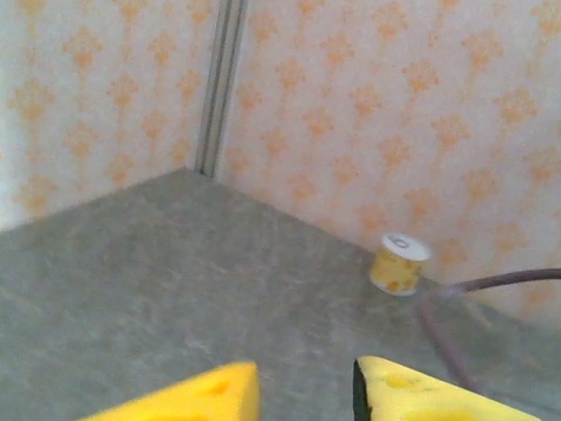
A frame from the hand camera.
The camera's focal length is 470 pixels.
Guess how far point (160, 2) is from the lens. Answer in centimetres. Digits only. -> 68.0
In this image, which is closer: point (52, 6) or point (93, 395)? -> point (93, 395)
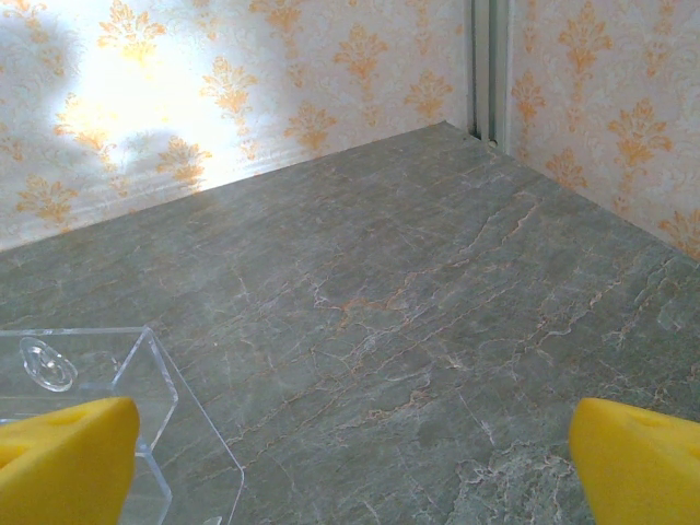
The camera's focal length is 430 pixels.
Guess how far point (265, 120) is from the lens. Answer in centimetres. Digits only. -> 46.1
In this image, which is closer: point (102, 228) or point (65, 287)? -> point (65, 287)
